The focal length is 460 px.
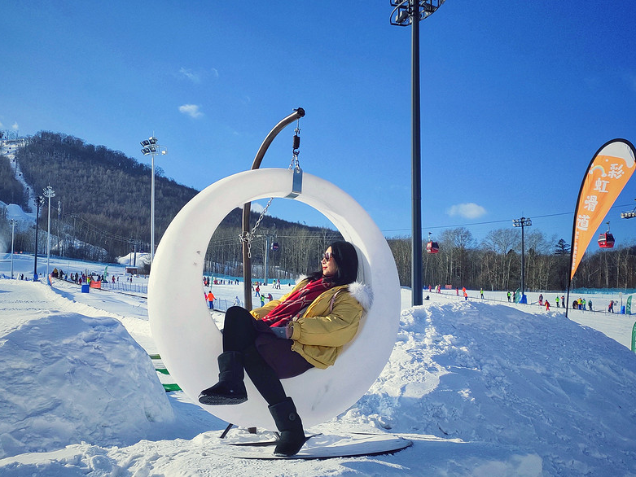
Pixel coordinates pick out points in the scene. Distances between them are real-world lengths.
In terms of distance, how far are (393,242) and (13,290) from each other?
25760mm

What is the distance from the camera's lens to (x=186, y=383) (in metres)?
3.39

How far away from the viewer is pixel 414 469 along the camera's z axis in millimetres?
3026

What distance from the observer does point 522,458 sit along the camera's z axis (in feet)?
11.1

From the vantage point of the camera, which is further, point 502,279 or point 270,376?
point 502,279

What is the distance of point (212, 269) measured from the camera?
4644cm

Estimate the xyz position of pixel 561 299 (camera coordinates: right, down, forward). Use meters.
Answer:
(17.52, 4.49, 34.78)

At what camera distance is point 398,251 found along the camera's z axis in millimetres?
34559

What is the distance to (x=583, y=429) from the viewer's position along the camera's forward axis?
570 cm

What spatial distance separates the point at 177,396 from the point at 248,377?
4.60 m

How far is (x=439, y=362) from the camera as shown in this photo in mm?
6296

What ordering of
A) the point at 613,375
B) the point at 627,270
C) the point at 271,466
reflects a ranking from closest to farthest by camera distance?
the point at 271,466 < the point at 613,375 < the point at 627,270

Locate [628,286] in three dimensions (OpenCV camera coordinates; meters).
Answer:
(34.49, 5.39, 54.33)

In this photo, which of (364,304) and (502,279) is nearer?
(364,304)

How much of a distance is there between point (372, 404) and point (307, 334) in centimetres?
282

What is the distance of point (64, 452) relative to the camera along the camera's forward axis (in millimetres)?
3314

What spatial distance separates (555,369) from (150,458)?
5.78 metres

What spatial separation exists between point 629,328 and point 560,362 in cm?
1876

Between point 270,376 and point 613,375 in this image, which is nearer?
point 270,376

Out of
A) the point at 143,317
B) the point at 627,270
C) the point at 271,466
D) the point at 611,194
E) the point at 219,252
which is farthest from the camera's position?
the point at 627,270

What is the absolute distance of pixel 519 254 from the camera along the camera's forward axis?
6045 centimetres

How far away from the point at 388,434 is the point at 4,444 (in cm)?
402

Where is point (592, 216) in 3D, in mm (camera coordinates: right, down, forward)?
(5702, -440, 10120)
